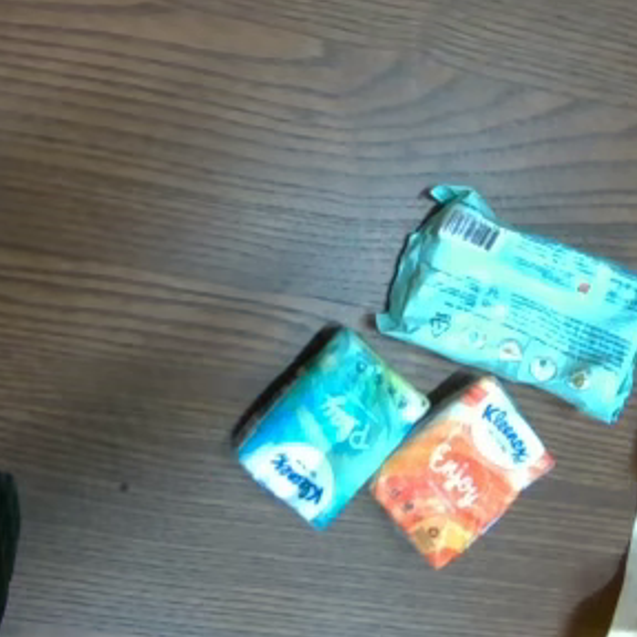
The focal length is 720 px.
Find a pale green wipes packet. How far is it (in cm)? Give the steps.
Location: (509, 301)
Edges: (495, 372), (548, 241)
Size in pixels = sqrt((548 - 495)^2 + (372 - 241)^2) = 141 px
Actual size: about 6.5 cm
Distance from the camera = focal length * actual size / size in pixels = 720 * 6.5 / 141 = 33.2 cm
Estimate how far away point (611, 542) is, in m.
0.360
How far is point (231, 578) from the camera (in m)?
0.327
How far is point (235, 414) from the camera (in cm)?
33.0
